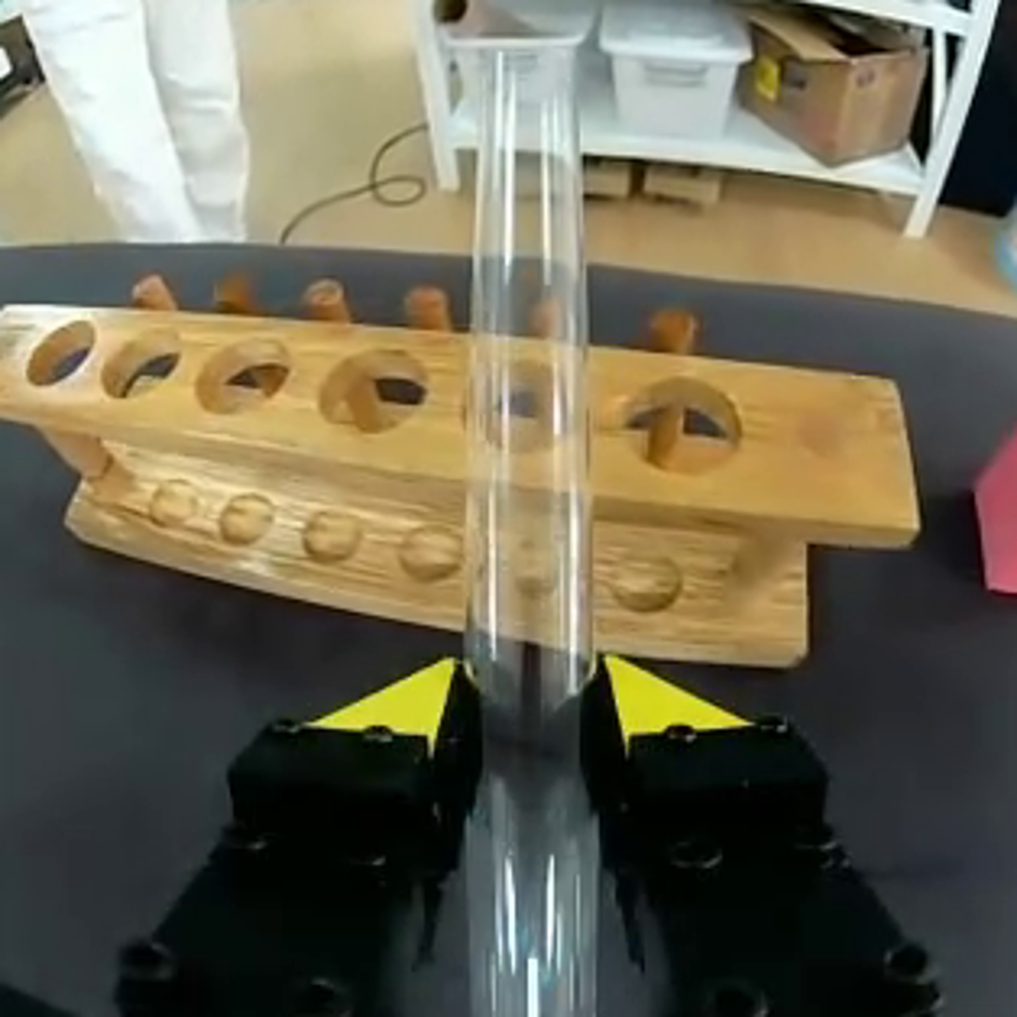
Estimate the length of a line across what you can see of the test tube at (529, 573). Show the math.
Real span ≈ 1.7 cm
Opposite edges: (471, 573), (587, 573)
Span in pixels = 587 - 471 = 116 px
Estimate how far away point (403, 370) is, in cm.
13.7
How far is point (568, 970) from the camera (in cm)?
8.6
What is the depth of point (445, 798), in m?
0.077
